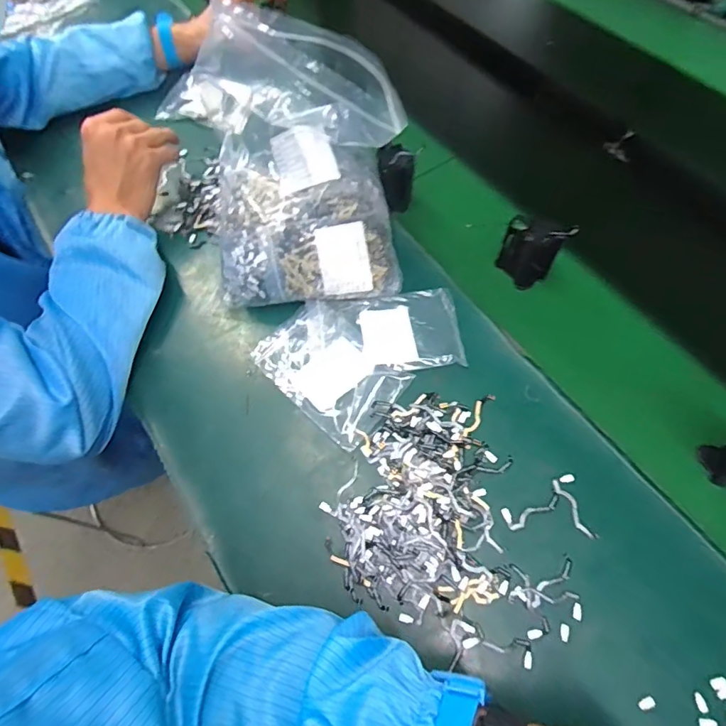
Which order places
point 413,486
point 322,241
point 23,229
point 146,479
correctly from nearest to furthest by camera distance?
point 413,486 < point 322,241 < point 23,229 < point 146,479

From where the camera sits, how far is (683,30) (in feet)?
2.223

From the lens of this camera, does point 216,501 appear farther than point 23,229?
No

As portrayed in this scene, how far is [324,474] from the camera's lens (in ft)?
1.370

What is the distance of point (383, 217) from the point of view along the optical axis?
47.4 cm

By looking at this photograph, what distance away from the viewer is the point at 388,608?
36.3 centimetres

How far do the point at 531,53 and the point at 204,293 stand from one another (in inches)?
38.39

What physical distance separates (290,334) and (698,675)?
0.429 m

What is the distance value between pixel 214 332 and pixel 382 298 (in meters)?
0.181

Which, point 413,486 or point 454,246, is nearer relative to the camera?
point 413,486

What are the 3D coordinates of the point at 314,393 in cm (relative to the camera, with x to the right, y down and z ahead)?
(-4.7, 2.9, 44.8)

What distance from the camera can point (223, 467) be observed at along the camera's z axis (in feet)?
1.404

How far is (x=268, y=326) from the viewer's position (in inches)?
19.19

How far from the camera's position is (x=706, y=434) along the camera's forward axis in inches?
16.51

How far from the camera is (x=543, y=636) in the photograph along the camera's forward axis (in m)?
0.349

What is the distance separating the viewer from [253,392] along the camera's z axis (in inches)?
18.07

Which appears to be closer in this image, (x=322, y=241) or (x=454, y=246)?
(x=322, y=241)

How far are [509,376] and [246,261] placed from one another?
27.8cm

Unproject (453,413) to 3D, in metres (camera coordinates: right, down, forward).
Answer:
(0.084, 0.046, 0.430)

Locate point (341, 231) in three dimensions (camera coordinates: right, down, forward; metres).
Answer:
(-0.021, -0.125, 0.444)

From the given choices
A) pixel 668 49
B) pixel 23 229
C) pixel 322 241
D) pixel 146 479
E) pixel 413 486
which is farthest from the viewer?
pixel 146 479

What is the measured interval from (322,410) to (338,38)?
12.34 inches

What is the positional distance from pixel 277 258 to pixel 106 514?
100.7cm
